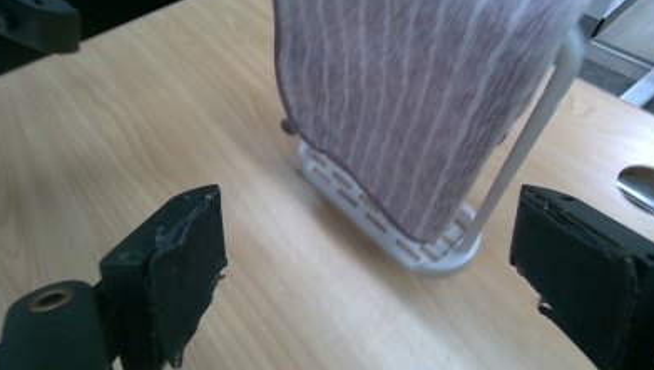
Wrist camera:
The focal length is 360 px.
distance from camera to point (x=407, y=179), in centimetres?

20.3

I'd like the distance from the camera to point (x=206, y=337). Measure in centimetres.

24.5

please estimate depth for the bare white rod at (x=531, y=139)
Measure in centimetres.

15.2

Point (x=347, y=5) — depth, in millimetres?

173

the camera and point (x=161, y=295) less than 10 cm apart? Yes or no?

yes

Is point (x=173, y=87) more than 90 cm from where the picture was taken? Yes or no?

no

